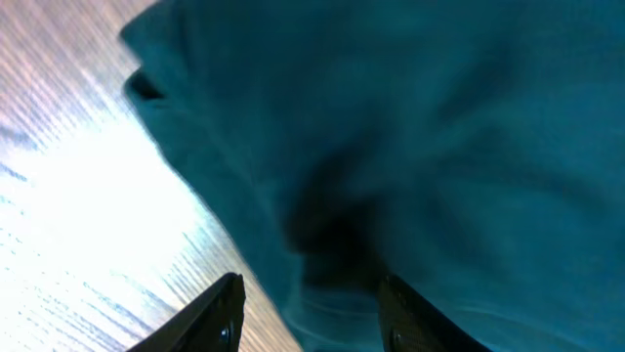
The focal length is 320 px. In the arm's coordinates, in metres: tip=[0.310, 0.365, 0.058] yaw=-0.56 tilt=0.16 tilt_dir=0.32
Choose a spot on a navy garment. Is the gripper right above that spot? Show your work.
Navy garment: pixel (389, 132)
Spot straight below the gripper: (298, 215)
Gap right in the picture ≈ 0.037 m
Gap up in the picture ≈ 0.039 m
Picture right, in the arm's axes = (cos(yaw), sin(yaw)) = (cos(-0.56), sin(-0.56)) = (0.847, -0.531)
Picture up, in the arm's axes = (-sin(yaw), cos(yaw)) = (0.531, 0.847)
Move = gap right × picture right + gap up × picture up = 0.037 × (0.847, -0.531) + 0.039 × (0.531, 0.847) = (0.052, 0.013) m
Goal = tip + move = (0.310, 0.365) + (0.052, 0.013) = (0.362, 0.378) m
Distance to move = √(0.052² + 0.013²) = 0.054 m
Lined up (within 0.02 m)? 0.054 ≥ 0.02, so no
